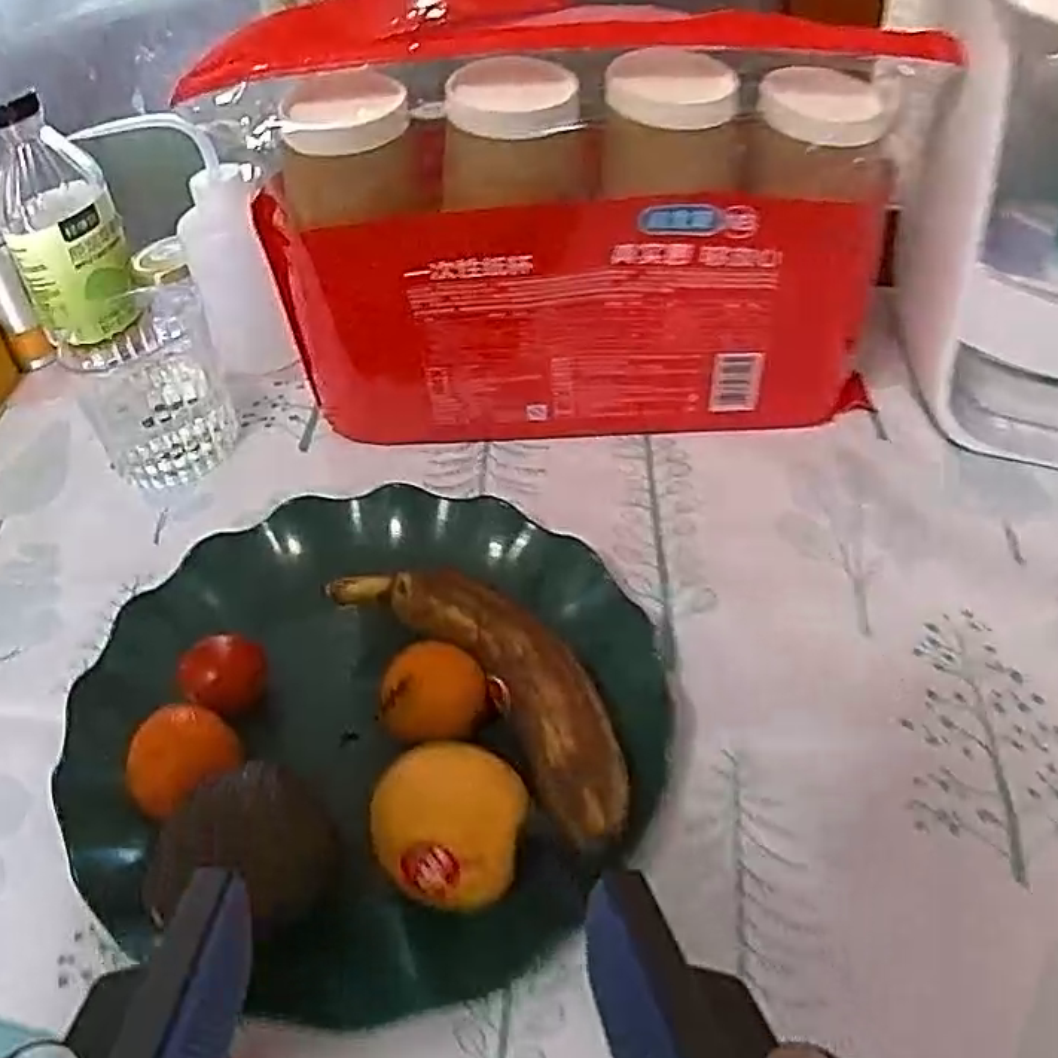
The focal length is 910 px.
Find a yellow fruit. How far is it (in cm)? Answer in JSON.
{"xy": [451, 810], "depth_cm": 28.7}
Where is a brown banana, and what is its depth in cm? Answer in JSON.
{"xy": [558, 715], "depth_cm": 31.7}
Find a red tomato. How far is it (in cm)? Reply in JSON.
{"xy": [219, 674], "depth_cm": 36.4}
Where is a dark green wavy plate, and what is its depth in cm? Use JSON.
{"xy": [377, 957], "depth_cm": 30.4}
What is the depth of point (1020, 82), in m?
0.26
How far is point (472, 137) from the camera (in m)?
0.32
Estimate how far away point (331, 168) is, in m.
0.33
